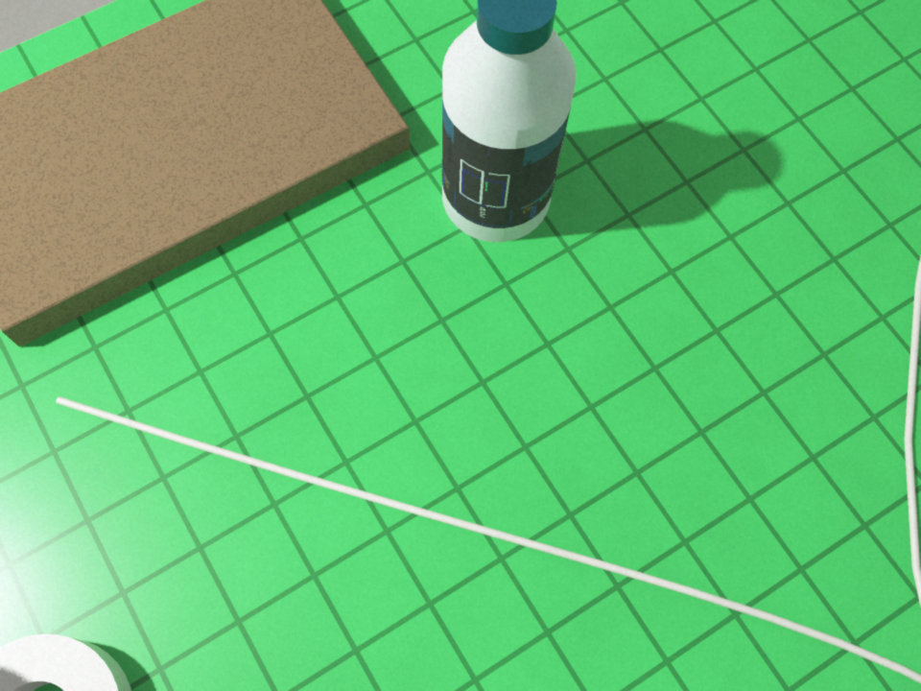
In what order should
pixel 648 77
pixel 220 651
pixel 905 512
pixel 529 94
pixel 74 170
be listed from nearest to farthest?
pixel 529 94
pixel 220 651
pixel 905 512
pixel 74 170
pixel 648 77

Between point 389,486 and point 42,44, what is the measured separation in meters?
0.31

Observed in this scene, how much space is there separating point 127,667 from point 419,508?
14.2 cm

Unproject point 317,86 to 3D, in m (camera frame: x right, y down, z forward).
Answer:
(-0.073, -0.132, 0.498)

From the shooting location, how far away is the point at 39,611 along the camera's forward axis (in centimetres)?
42.4

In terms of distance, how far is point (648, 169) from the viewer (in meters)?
0.51

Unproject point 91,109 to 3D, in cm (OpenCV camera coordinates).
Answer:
(-18.5, -11.8, 49.0)

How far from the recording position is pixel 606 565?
433 mm

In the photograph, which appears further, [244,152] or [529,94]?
[244,152]

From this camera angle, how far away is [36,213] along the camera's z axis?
469 mm

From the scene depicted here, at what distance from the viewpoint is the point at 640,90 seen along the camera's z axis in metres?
0.53

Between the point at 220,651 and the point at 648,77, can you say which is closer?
the point at 220,651

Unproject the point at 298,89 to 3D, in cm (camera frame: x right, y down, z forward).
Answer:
(-8.2, -13.0, 49.7)

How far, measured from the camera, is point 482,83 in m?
0.39

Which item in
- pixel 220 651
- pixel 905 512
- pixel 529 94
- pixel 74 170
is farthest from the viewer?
pixel 74 170

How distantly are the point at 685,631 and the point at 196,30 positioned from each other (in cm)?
38.3

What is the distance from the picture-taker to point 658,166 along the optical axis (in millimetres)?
510

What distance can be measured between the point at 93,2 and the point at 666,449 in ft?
5.08

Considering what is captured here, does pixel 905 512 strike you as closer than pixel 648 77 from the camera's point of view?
Yes

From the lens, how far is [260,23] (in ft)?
1.68

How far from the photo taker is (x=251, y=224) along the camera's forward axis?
487 mm

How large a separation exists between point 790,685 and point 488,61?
11.45 inches

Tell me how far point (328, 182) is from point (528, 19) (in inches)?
6.46
